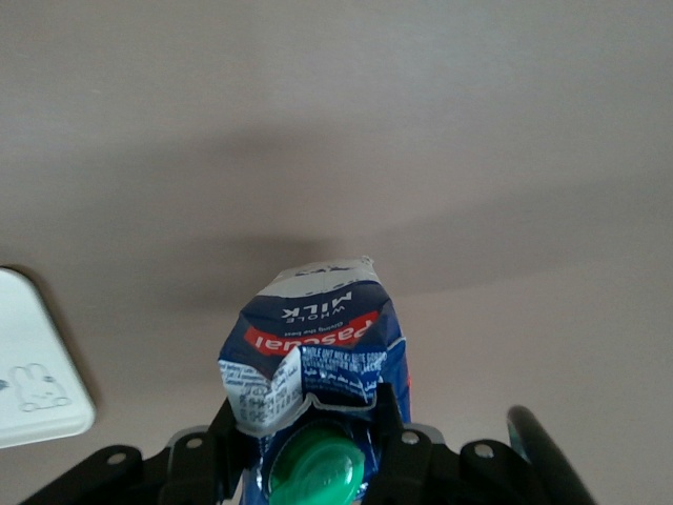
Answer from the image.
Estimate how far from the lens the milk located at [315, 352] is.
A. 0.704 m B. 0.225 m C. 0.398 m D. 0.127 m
D
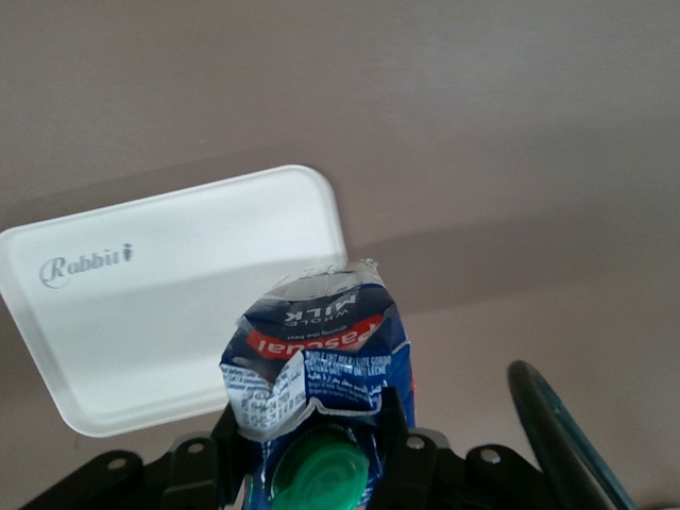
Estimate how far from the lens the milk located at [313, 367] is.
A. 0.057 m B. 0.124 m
B
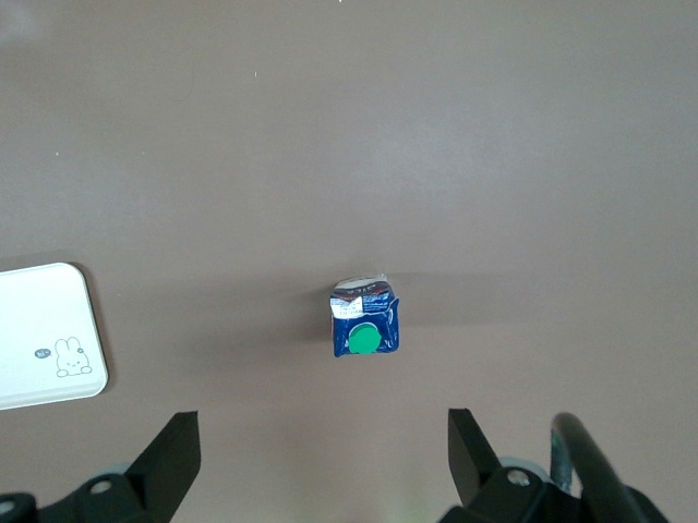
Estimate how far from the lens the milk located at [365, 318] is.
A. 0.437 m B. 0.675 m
A
